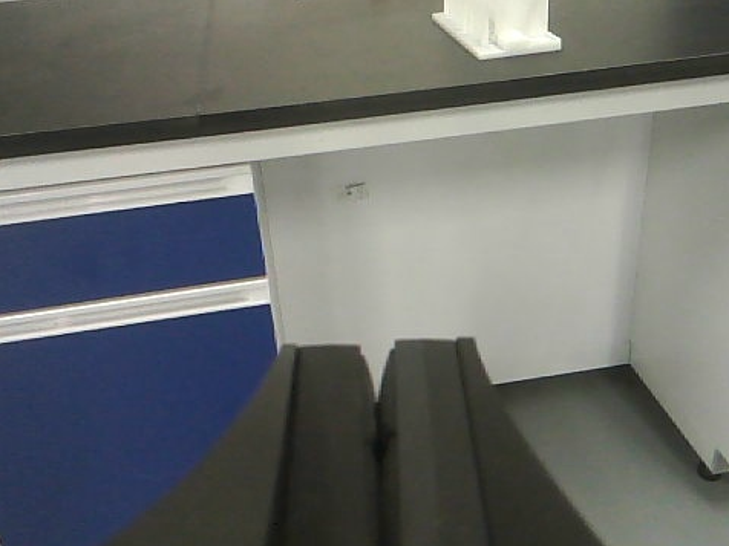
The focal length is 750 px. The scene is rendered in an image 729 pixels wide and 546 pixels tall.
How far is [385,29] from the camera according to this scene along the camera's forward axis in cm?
100.0

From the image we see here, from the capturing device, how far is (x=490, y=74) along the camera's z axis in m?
0.807

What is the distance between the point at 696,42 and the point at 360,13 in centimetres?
47.2

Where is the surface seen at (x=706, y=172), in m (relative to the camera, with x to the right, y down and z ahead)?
(0.511, -0.151, 1.121)

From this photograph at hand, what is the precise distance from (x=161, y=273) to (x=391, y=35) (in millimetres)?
420

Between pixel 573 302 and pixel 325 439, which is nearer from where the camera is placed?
pixel 325 439

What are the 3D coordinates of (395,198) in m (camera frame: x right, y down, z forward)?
(0.053, -0.126, 1.261)

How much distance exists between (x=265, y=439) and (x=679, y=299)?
4.263ft

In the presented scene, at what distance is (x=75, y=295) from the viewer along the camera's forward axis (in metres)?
0.862

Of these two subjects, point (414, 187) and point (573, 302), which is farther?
point (573, 302)

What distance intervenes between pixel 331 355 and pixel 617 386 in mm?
1475

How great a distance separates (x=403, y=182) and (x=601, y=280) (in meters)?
0.441

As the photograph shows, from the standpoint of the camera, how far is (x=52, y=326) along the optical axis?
0.875 m

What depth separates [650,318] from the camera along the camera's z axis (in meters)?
1.392

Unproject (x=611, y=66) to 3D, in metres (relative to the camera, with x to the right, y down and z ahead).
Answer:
(0.266, -0.222, 0.798)

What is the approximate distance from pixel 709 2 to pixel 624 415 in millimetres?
759

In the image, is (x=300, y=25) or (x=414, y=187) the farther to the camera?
(x=414, y=187)

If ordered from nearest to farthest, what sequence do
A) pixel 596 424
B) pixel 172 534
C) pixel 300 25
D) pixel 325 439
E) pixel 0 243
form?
pixel 172 534, pixel 325 439, pixel 0 243, pixel 300 25, pixel 596 424

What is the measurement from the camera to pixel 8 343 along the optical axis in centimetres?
87.5

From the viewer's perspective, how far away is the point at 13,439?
0.942m

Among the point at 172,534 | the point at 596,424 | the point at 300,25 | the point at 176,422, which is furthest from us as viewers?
the point at 596,424

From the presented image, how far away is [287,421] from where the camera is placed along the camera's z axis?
0.096 meters

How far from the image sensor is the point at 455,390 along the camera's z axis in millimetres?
100
